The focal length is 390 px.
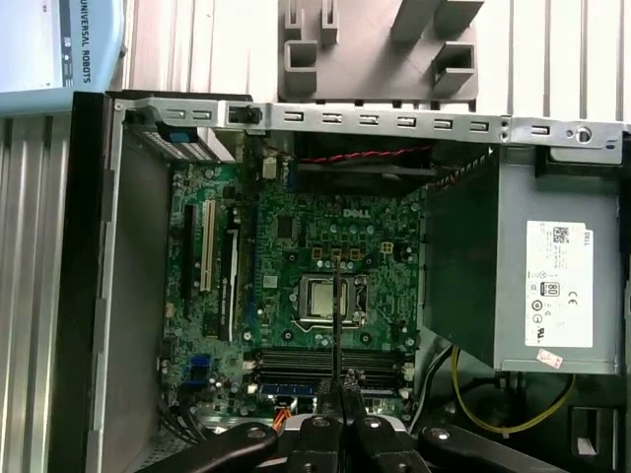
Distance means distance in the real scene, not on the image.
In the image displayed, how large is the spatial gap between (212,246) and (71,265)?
15.2 centimetres

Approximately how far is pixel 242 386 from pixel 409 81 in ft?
1.140

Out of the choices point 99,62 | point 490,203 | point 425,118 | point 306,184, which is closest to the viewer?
point 425,118

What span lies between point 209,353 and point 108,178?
20.7cm

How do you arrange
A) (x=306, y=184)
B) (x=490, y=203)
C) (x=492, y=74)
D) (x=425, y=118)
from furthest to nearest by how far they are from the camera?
(x=492, y=74) → (x=306, y=184) → (x=490, y=203) → (x=425, y=118)

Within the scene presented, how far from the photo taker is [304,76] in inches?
14.38

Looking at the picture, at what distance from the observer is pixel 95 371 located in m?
0.224

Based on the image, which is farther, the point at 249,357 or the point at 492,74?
the point at 492,74

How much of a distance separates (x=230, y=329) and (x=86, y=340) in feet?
0.358

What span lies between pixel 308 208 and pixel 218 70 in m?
0.172

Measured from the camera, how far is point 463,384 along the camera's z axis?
0.389 m

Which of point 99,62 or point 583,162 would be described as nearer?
point 583,162

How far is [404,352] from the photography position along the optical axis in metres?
0.379

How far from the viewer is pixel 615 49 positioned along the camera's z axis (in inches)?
16.10

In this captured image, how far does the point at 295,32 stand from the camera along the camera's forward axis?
37.9 cm

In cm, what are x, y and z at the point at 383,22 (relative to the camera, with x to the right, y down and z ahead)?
(7.1, -22.7, 40.0)

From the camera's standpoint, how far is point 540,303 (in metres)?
0.242

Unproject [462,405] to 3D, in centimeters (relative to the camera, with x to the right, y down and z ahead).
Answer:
(12.9, 14.3, 33.8)

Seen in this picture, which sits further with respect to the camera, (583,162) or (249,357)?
(249,357)

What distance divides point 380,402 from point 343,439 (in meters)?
0.282

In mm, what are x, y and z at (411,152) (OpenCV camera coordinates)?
(60, -55, 240)

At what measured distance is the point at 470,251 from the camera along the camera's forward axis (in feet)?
0.925

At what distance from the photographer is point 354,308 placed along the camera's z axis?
0.378 metres
